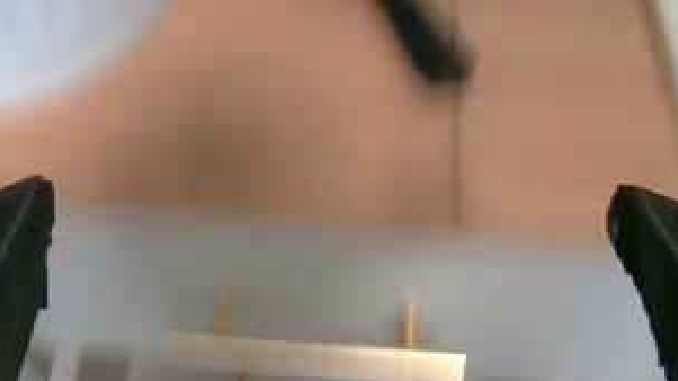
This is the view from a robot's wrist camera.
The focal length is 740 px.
If you stretched a string from the point at (600, 269) straight to the point at (377, 152), how long would it be, in inches? 4.6 in.
Distance of the point at (253, 61) from the lens, in inches? 12.7 in.
Guess how far the point at (625, 314) is from the lens. Use inches. 14.9 in.
Camera distance of the point at (568, 10), in inches? 14.1 in.
From the camera, how far is the point at (377, 152), in inches? 11.9 in.
Please estimate how far the point at (332, 192) lies from the point at (307, 84). Use inches. 2.2 in.
